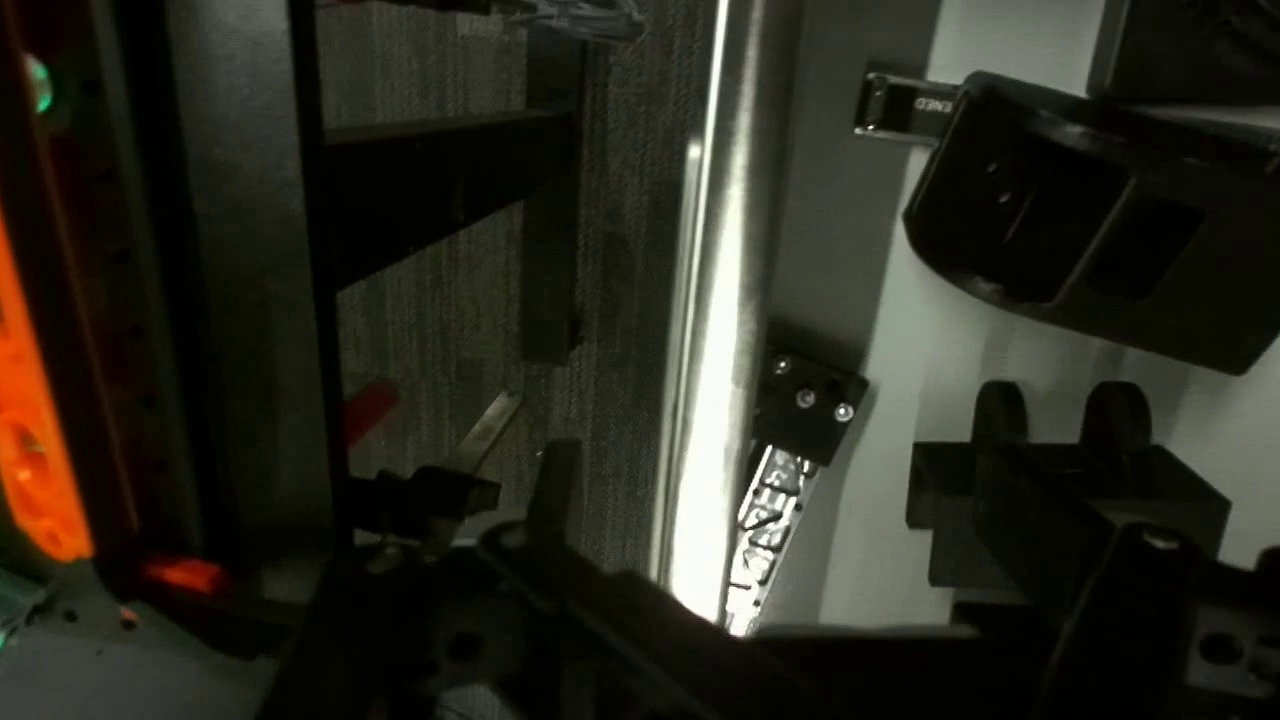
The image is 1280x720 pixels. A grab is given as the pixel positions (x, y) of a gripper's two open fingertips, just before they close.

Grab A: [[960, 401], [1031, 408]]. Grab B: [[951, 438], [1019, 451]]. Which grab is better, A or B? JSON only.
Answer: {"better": "A", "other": "slips"}

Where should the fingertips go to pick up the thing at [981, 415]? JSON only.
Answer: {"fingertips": [[961, 360], [1027, 430]]}

